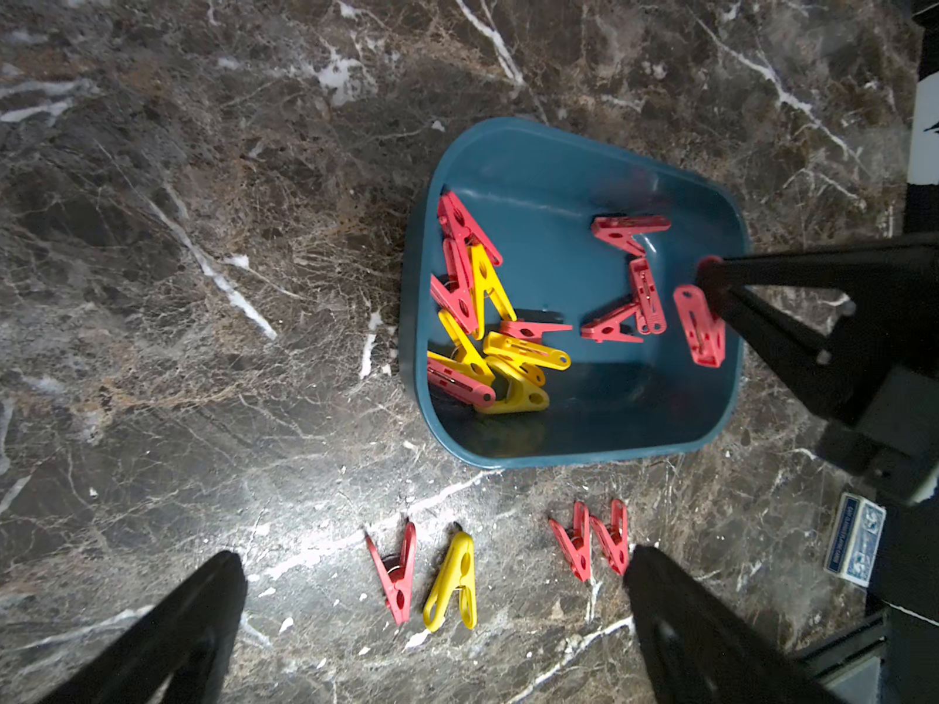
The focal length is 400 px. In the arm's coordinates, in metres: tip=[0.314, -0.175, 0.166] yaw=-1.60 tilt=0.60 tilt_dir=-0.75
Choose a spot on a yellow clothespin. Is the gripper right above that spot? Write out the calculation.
Yellow clothespin: pixel (458, 570)
Where the gripper would land: (325, 425)
Error right in the picture ≈ 0.082 m
Error up in the picture ≈ -0.095 m
Picture right, in the arm's axes = (cos(yaw), sin(yaw)) = (cos(-1.60), sin(-1.60)) = (-0.029, -1.000)
Picture up, in the arm's axes = (-sin(yaw), cos(yaw)) = (1.000, -0.029)
Move = error right × picture right + error up × picture up = 0.082 × (-0.029, -1.000) + (-0.095) × (1.000, -0.029) = (-0.097, -0.079) m
New position = tip + move = (0.314, -0.175) + (-0.097, -0.079) = (0.217, -0.254) m
Length of the move = √((-0.097)² + (-0.079)²) = 0.125 m
Lined up (within 0.02 m)? 0.125 ≥ 0.02, so no
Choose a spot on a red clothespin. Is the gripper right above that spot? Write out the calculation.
Red clothespin: pixel (399, 578)
Where the gripper would land: (325, 425)
Error right in the picture ≈ 0.043 m
Error up in the picture ≈ -0.092 m
Picture right, in the arm's axes = (cos(yaw), sin(yaw)) = (cos(-1.60), sin(-1.60)) = (-0.029, -1.000)
Picture up, in the arm's axes = (-sin(yaw), cos(yaw)) = (1.000, -0.029)
Move = error right × picture right + error up × picture up = 0.043 × (-0.029, -1.000) + (-0.092) × (1.000, -0.029) = (-0.093, -0.040) m
New position = tip + move = (0.314, -0.175) + (-0.093, -0.040) = (0.221, -0.215) m
Length of the move = √((-0.093)² + (-0.040)²) = 0.101 m
Lined up (within 0.02 m)? 0.101 ≥ 0.02, so no
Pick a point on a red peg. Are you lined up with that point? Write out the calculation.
Red peg: pixel (611, 536)
Where the gripper would land: (325, 425)
Error right in the picture ≈ 0.228 m
Error up in the picture ≈ -0.107 m
Picture right, in the arm's axes = (cos(yaw), sin(yaw)) = (cos(-1.60), sin(-1.60)) = (-0.029, -1.000)
Picture up, in the arm's axes = (-sin(yaw), cos(yaw)) = (1.000, -0.029)
Move = error right × picture right + error up × picture up = 0.228 × (-0.029, -1.000) + (-0.107) × (1.000, -0.029) = (-0.114, -0.225) m
New position = tip + move = (0.314, -0.175) + (-0.114, -0.225) = (0.200, -0.400) m
Length of the move = √((-0.114)² + (-0.225)²) = 0.252 m
Lined up (within 0.02 m)? 0.252 ≥ 0.02, so no
